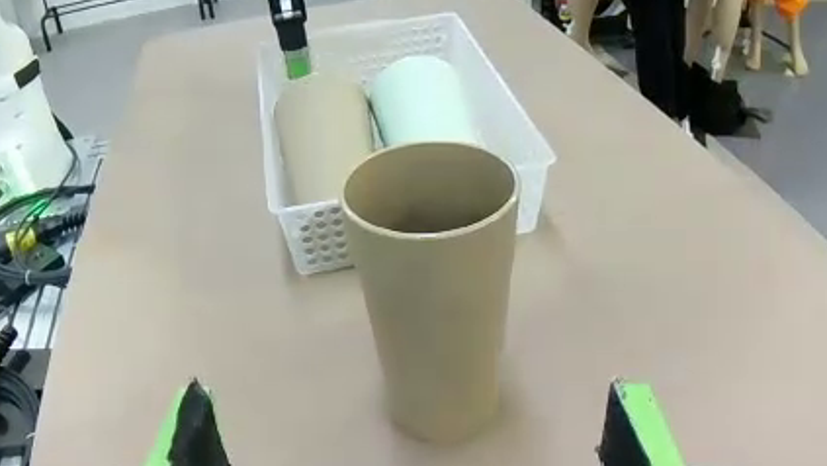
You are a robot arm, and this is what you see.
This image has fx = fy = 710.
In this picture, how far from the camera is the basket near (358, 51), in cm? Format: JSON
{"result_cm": 71.8}

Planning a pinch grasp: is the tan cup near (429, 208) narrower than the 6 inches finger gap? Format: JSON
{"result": true}

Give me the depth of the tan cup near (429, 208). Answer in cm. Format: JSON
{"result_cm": 38.1}

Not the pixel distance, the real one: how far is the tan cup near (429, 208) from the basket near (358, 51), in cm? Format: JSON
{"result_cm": 37.6}

